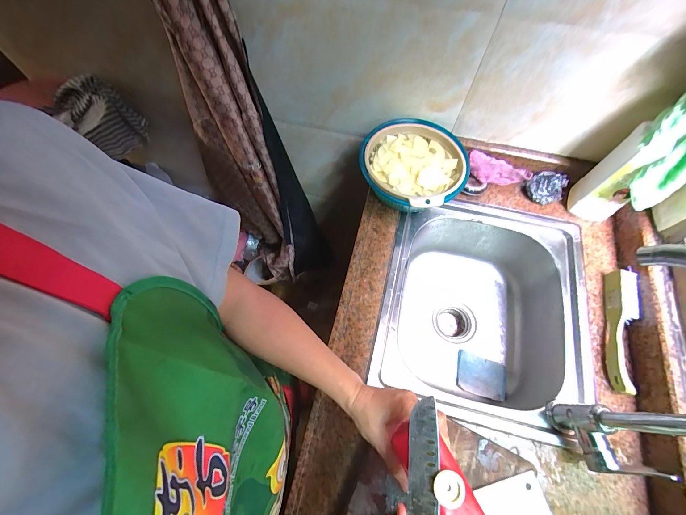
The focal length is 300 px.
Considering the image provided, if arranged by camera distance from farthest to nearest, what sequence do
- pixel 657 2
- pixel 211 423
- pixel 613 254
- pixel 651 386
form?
pixel 613 254 → pixel 651 386 → pixel 657 2 → pixel 211 423

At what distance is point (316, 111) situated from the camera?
29.13 inches

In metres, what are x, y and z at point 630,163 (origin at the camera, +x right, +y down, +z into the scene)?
(0.506, -0.165, 0.535)

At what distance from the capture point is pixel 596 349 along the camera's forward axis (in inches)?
22.29

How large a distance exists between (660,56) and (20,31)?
1.25 metres

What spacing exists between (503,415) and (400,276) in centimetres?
30.4

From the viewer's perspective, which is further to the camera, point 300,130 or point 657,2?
point 300,130

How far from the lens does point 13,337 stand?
0.14 meters

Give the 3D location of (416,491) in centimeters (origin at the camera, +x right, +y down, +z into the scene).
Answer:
(7.6, 24.3, 31.5)

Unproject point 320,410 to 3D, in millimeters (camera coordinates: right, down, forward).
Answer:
(-38, 260, 516)

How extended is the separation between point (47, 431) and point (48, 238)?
0.323 ft

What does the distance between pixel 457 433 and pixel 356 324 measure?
0.24 meters

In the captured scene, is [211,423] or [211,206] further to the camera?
[211,206]

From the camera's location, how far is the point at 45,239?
167mm

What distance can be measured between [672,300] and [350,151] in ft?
2.38

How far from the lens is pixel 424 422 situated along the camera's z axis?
33.8cm

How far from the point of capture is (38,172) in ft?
0.55

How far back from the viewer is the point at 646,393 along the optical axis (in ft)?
1.70

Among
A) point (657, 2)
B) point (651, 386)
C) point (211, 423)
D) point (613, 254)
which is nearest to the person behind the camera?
point (211, 423)

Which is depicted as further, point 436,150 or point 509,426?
point 436,150

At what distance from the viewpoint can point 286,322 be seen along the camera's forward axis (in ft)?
1.35

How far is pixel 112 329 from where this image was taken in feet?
0.57

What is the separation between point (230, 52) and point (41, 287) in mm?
578
